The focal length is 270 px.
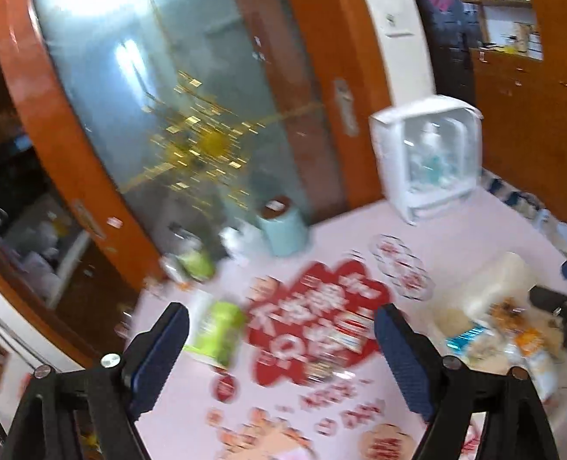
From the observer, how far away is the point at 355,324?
1.608 ft

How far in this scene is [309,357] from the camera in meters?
0.464

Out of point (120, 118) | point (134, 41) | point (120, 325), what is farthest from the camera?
point (120, 325)

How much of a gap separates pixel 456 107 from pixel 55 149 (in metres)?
1.026

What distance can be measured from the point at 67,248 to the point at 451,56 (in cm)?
377.4

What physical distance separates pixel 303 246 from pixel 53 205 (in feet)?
5.530

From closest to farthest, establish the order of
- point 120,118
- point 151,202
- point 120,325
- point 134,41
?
point 134,41 → point 120,118 → point 151,202 → point 120,325

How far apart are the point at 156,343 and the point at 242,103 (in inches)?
24.47

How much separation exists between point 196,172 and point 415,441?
75.0 centimetres

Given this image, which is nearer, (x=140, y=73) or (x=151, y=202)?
(x=140, y=73)

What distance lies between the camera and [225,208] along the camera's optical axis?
2.417 feet

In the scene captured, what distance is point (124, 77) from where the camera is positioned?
0.487m

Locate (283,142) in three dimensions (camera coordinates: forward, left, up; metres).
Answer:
(0.675, 0.001, 0.229)

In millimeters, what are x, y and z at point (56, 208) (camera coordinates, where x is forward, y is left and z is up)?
(1297, 1509, 157)

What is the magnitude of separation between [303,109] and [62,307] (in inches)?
56.80

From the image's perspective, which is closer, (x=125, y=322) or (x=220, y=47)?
(x=220, y=47)

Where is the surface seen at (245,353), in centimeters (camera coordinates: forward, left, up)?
(51.3, 7.9, -25.8)

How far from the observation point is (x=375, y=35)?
1.671ft

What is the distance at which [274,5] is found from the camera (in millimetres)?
472

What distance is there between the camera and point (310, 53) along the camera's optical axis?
1.779 feet

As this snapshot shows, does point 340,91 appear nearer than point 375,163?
Yes

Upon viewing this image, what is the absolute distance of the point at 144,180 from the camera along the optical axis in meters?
0.640

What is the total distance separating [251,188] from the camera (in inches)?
28.38
